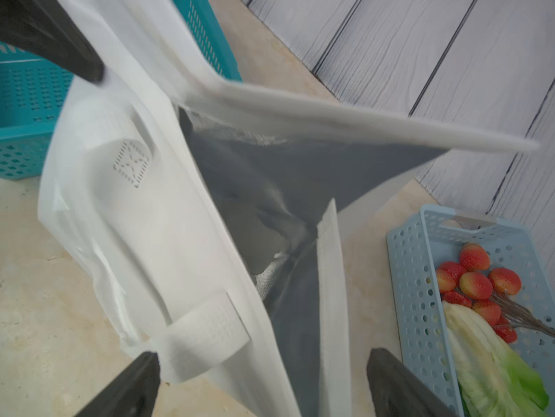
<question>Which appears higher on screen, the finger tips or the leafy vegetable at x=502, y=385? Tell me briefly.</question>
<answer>In the camera image, the finger tips appear higher than the leafy vegetable at x=502, y=385.</answer>
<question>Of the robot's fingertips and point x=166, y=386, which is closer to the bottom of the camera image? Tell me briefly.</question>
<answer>Point x=166, y=386 is closer to the bottom edge than the robot's fingertips.</answer>
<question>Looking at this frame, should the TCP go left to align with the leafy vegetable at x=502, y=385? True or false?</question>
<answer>false</answer>
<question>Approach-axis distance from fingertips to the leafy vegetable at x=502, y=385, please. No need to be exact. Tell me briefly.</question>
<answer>Around 103 mm to go.</answer>
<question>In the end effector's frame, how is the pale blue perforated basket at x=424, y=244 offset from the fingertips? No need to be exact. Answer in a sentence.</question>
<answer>Shift 219 mm to the right, 78 mm down and 207 mm forward.</answer>
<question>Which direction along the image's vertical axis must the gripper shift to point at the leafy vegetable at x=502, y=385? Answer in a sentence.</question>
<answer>Camera frame says down.</answer>
